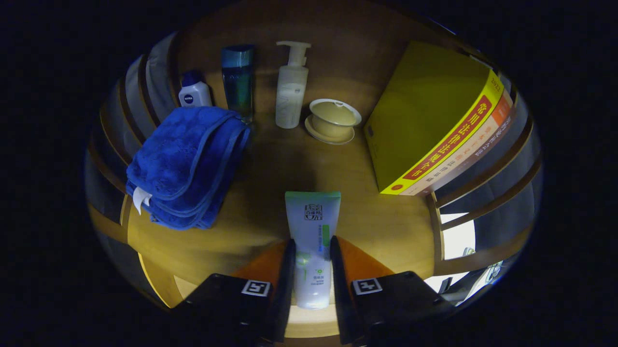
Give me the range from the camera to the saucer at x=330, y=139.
About 310 mm.

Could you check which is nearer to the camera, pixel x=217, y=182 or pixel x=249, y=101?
Pixel x=217, y=182.

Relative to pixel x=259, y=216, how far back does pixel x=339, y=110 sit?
About 52 mm.

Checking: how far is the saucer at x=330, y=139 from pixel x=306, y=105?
About 105 mm.

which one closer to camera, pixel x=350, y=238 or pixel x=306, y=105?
Pixel x=350, y=238.

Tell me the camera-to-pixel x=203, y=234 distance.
About 187 mm.

